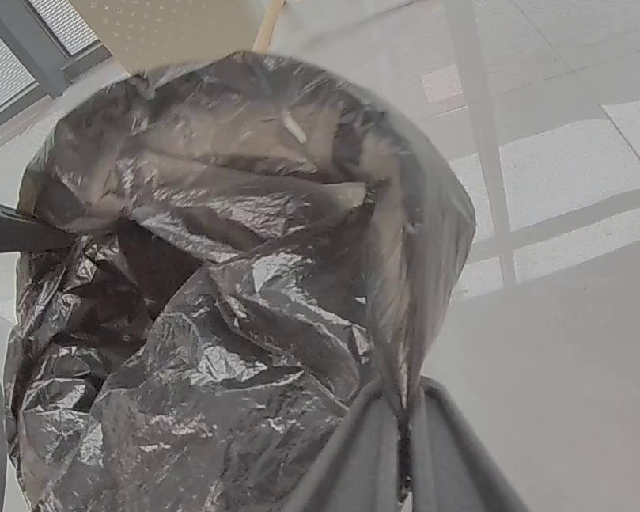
Depth of the surface at (536,75) from the viewer, in mm? Leave out the unit. 481
Of the two, the surface at (524,390) and the surface at (489,191), which one is farther back? surface at (489,191)
Which is nearer in depth, the surface at (626,403) or the surface at (559,322)? surface at (626,403)
Tell me how far it is between the surface at (533,349) and the surface at (489,191). Answer in mm. Leave out the unit. 186
